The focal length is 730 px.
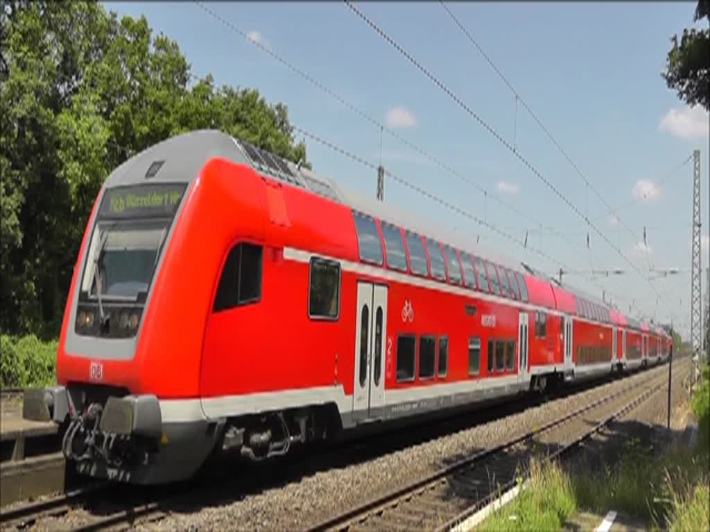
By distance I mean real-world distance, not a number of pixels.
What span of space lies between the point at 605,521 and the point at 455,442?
220 inches

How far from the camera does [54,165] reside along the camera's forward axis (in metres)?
21.4

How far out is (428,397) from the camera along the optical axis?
43.5 ft

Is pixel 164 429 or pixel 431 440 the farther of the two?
pixel 431 440

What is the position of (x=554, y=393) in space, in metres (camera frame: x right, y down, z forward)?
(6.95, 4.46, 25.59)

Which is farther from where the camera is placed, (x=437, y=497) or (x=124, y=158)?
(x=124, y=158)

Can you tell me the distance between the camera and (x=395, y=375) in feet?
39.4

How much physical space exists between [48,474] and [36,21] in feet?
57.1

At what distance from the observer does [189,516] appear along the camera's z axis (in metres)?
8.08

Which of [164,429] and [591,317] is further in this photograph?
[591,317]

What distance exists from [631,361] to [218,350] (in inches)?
1599

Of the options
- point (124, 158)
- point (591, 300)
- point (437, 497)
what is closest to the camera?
point (437, 497)

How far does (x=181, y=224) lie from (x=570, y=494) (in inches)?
224

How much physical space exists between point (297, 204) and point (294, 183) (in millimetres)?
481

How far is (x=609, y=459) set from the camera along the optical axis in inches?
527

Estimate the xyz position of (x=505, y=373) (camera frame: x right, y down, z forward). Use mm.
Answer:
(3703, 2648, 18031)

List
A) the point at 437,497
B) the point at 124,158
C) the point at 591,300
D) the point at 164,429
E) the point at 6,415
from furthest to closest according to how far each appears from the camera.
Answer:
the point at 591,300, the point at 124,158, the point at 6,415, the point at 437,497, the point at 164,429

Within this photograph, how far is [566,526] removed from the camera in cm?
809

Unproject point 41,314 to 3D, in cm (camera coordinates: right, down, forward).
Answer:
(-1042, 160, 2444)

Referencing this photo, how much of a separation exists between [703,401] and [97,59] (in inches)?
948

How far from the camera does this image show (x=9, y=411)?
14289 millimetres

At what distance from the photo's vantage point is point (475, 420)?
17703mm

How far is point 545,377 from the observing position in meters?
22.7
